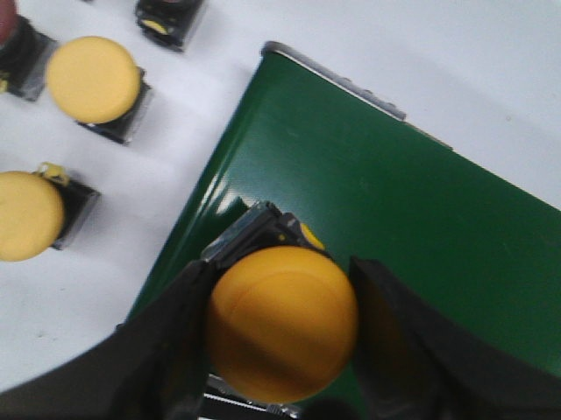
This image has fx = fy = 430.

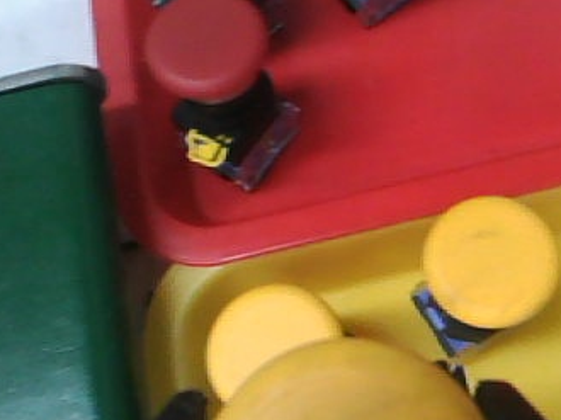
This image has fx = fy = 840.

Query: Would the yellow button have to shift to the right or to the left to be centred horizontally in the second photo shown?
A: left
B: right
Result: A
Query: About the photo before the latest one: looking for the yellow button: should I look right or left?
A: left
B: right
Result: A
